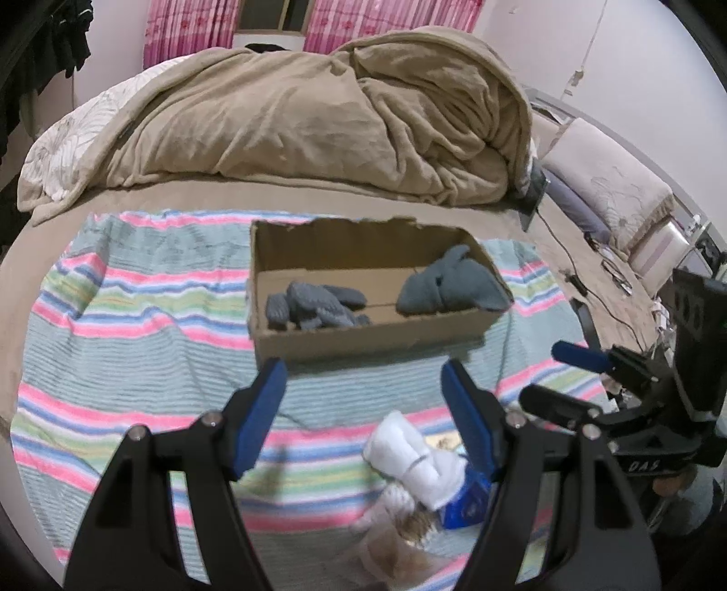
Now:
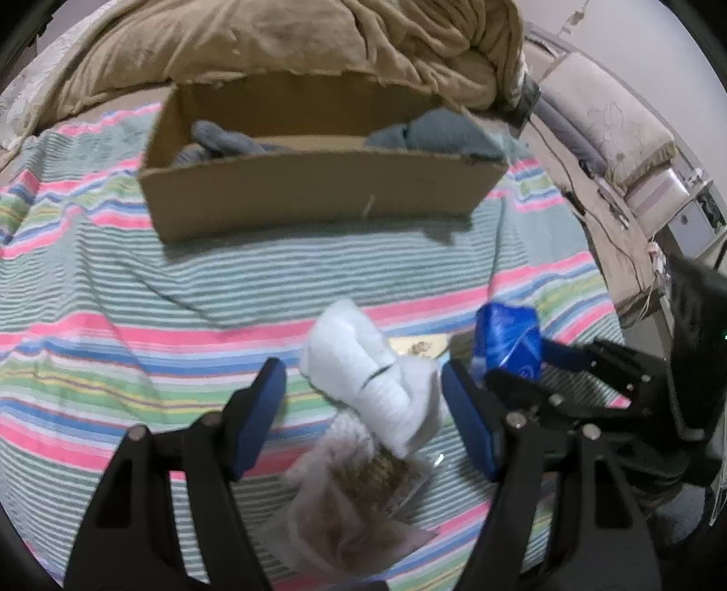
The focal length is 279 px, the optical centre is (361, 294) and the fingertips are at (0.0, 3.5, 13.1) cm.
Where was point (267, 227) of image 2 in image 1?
[340, 359]
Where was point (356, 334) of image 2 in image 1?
[404, 435]
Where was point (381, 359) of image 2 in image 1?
[421, 451]
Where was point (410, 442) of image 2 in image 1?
[439, 500]
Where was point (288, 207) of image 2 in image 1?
[358, 349]
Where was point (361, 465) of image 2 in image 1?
[406, 516]
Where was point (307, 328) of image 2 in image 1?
[370, 430]
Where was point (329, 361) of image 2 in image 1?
[386, 452]
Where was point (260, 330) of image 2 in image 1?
[336, 431]
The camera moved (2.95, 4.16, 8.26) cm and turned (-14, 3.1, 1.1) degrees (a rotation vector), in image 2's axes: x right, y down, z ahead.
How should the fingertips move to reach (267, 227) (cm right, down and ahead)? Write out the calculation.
In image 1: (340, 359)
Lens distortion: too large to triangulate
Estimated depth: about 17.0 cm
Right of the camera: about -6.1 cm
Down from the camera: about -4.3 cm
From the fingertips = (right, down, depth) - fingertips = (-6.1, -4.3, 17.0) - (0.0, 3.5, 13.1) = (-6.1, -7.8, 3.9) cm
Is that point where the fingertips would close? no
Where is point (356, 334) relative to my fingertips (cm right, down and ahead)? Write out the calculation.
In image 1: (404, 435)
Lens distortion: too large to triangulate
Estimated depth: about 14.8 cm
Right of the camera = (x - centre x) * depth / focal length = (356 - 361) * 14.8 / 279 = -0.3 cm
Down from the camera = (y - centre y) * depth / focal length = (334 - 294) * 14.8 / 279 = 2.1 cm
From the fingertips = (right, down, depth) - fingertips = (-0.3, 2.1, 14.8) - (0.0, 3.5, 13.1) = (-0.3, -1.4, 1.7) cm
Is that point where the fingertips would close? no
